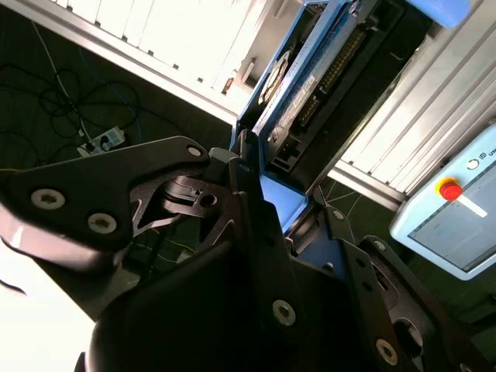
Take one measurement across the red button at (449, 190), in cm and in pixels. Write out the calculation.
Physical size ≈ 3.1 cm
Edges: (443, 184), (457, 198)
Size in pixels = √((457 - 443)² + (198 - 184)²) = 20 px
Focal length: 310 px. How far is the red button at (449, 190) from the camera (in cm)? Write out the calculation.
Distance from the camera = focal length × physical size / size in pixels = 310 × 3.1 / 20 = 48.0 cm
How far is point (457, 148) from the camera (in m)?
0.496
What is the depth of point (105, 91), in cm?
130.3
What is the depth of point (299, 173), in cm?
13.8
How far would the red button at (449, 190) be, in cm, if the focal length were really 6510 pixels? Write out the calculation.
Distance from the camera = focal length × physical size / size in pixels = 6510 × 3.1 / 20 = 1009.0 cm
